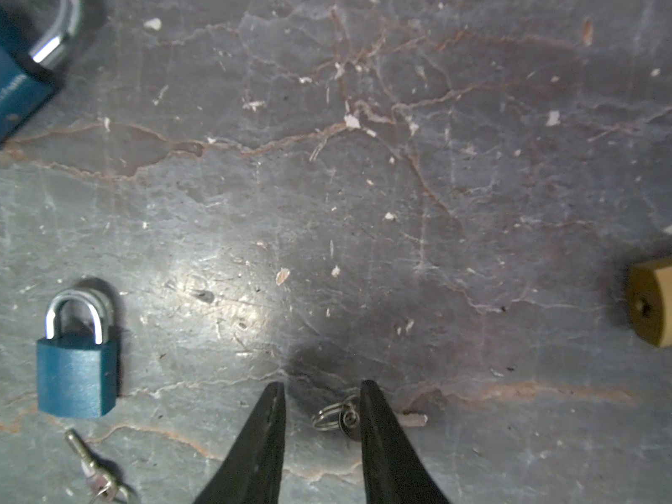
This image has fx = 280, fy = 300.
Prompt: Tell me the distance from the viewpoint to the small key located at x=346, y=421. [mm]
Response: The small key located at x=346, y=421 sits about 108mm away.

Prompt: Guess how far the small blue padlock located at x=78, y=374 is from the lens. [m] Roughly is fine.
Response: 0.10m, roughly.

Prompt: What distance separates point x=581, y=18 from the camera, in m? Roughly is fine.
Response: Roughly 0.09m.

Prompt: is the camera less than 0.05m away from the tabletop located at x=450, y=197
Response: Nope

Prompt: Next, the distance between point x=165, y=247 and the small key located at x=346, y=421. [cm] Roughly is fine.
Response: That's roughly 9cm.

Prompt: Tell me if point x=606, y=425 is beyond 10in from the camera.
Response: Nope

